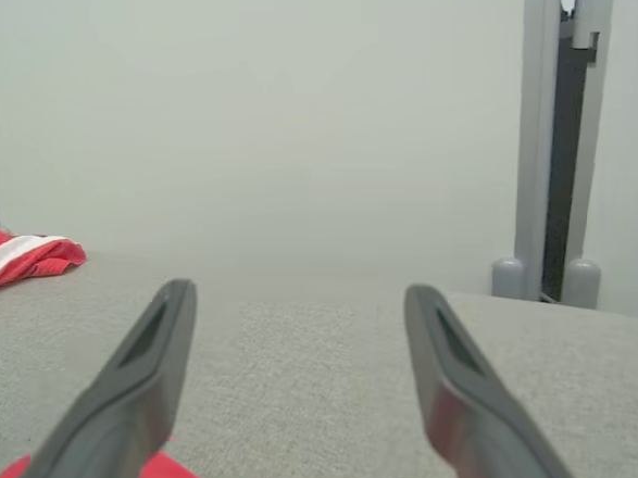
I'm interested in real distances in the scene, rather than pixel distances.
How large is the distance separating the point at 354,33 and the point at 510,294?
0.378 meters

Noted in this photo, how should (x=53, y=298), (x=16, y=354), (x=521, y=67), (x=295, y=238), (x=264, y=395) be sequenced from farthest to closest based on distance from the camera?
(x=295, y=238)
(x=521, y=67)
(x=53, y=298)
(x=16, y=354)
(x=264, y=395)

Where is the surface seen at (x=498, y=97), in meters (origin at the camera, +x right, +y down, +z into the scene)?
(0.199, -0.158, 0.617)

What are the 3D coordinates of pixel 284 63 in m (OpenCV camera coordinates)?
(-0.047, -0.223, 0.703)

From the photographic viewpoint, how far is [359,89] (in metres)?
0.676

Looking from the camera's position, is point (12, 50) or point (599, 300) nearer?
point (599, 300)

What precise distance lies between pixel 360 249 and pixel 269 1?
1.096 feet

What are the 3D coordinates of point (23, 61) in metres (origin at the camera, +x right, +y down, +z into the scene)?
(-0.480, -0.287, 0.872)

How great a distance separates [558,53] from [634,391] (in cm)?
43.7

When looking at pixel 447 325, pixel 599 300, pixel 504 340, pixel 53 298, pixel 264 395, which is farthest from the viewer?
pixel 599 300

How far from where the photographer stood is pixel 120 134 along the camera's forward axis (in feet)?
2.785

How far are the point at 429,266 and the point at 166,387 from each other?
2.192 feet

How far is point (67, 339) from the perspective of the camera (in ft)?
1.217

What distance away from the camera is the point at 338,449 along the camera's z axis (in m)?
0.241

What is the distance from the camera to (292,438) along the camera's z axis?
0.251 meters

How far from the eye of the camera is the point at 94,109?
33.52 inches

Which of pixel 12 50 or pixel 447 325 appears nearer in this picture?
pixel 447 325

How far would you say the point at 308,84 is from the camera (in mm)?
700

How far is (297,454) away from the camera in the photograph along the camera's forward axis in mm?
240

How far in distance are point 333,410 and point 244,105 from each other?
562 millimetres

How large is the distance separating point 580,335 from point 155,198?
0.713m

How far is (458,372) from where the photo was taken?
0.084 meters

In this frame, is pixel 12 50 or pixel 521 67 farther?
pixel 12 50
